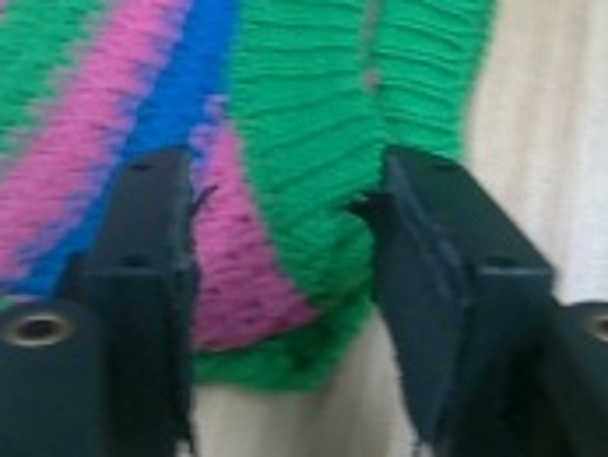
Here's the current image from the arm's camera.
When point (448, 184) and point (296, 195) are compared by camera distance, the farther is point (296, 195).
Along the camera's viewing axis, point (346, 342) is twelve centimetres out.
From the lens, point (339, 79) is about thirteen centimetres away.
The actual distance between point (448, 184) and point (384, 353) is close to four centimetres.
